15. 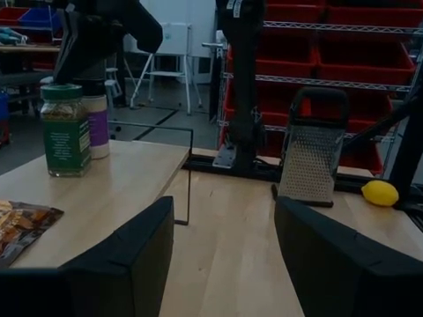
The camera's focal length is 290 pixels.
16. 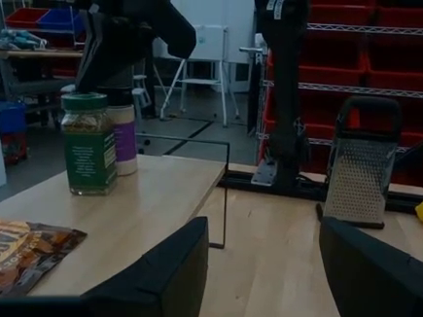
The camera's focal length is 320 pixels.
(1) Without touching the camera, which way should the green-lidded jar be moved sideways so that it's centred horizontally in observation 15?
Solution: right
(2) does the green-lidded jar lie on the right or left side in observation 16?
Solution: left
